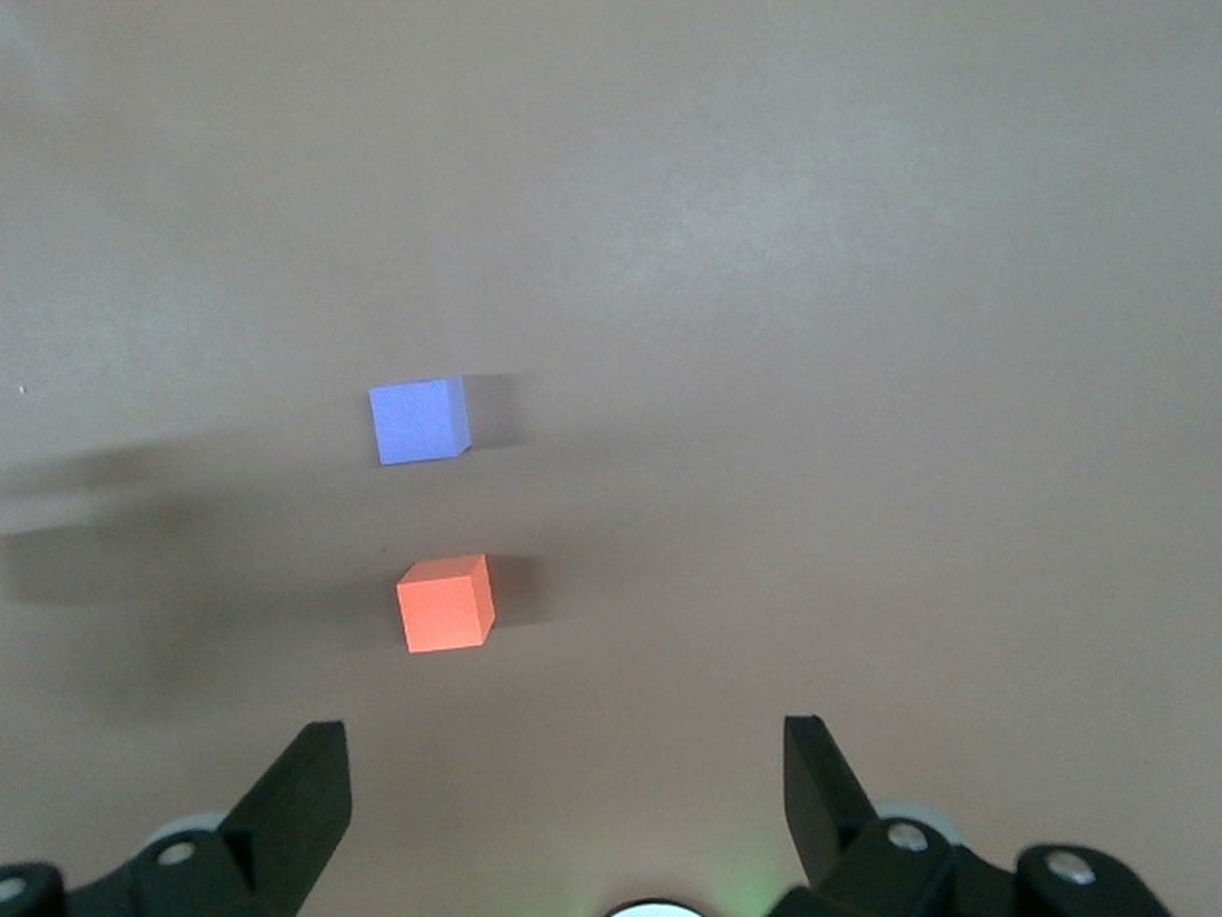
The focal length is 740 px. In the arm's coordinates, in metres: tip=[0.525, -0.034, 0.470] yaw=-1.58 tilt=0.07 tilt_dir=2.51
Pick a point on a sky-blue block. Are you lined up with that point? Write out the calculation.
Sky-blue block: at (422, 425)
Where the gripper would land: (620, 436)
Error right in the image ≈ -0.149 m
Error up in the image ≈ 0.019 m
Image right, in the arm's axes = (cos(yaw), sin(yaw)) = (cos(-1.58), sin(-1.58)) = (-0.009, -1.000)
Image up, in the arm's axes = (-sin(yaw), cos(yaw)) = (1.000, -0.009)
Move = error right * image right + error up * image up = -0.149 * (-0.009, -1.000) + 0.019 * (1.000, -0.009) = (0.020, 0.149) m
Target = tip + move = (0.525, -0.034) + (0.020, 0.149) = (0.545, 0.115) m
Distance to move = sqrt(0.020^2 + 0.149^2) = 0.150 m
Lined up (within 0.02 m)? 0.150 >= 0.02, so no
